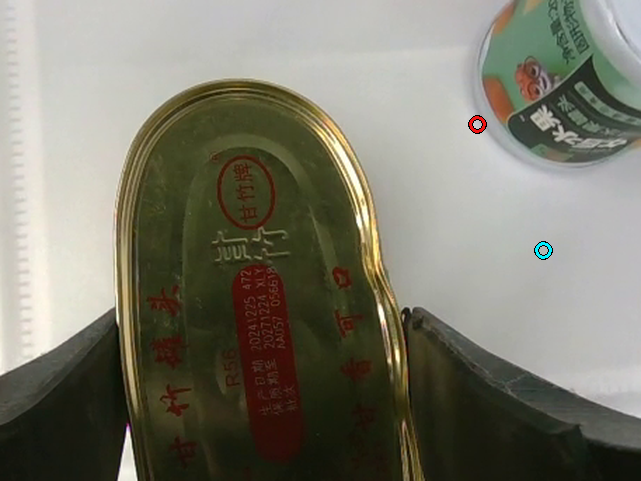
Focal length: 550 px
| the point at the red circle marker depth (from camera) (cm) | 20.8 |
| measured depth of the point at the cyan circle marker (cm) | 20.4 |
